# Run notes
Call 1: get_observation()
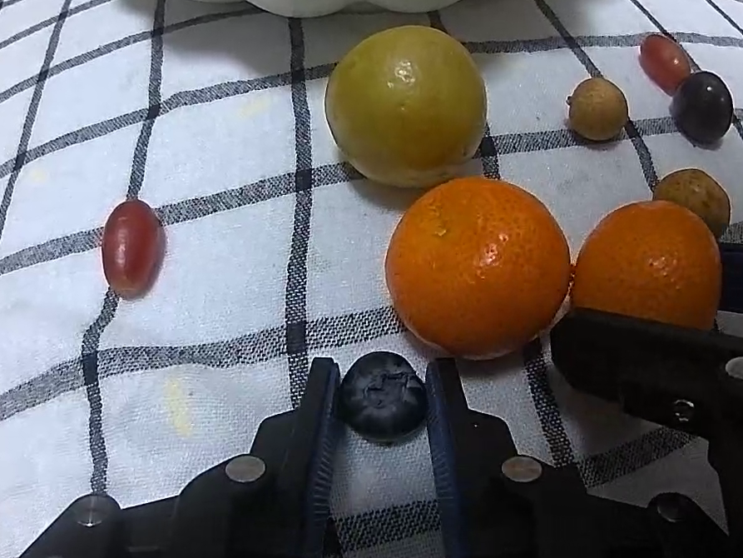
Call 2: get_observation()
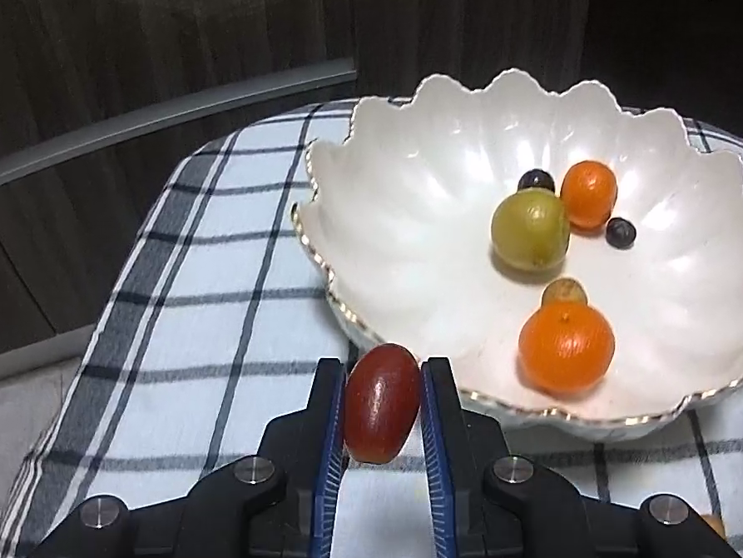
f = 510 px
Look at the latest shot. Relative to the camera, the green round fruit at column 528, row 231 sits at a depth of 27.3 centimeters.
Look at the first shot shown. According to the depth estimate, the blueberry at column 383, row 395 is 11.6 centimeters from the camera.
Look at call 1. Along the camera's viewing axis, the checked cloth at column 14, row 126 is 18.0 centimeters out.
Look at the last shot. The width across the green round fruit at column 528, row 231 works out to 4.5 centimeters.
